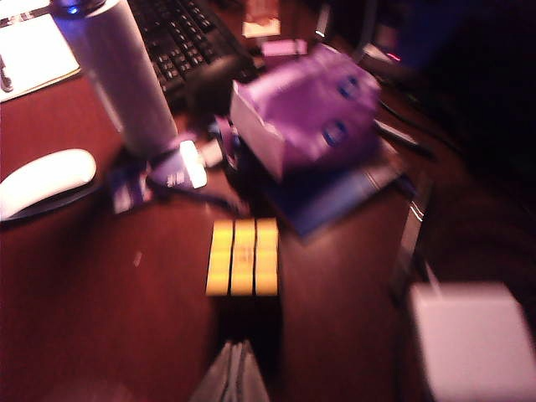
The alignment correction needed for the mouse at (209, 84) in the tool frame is 3.0 in left and 1.6 in down.
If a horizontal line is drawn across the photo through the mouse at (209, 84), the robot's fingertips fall below it.
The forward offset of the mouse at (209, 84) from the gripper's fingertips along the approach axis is 16.0 in.
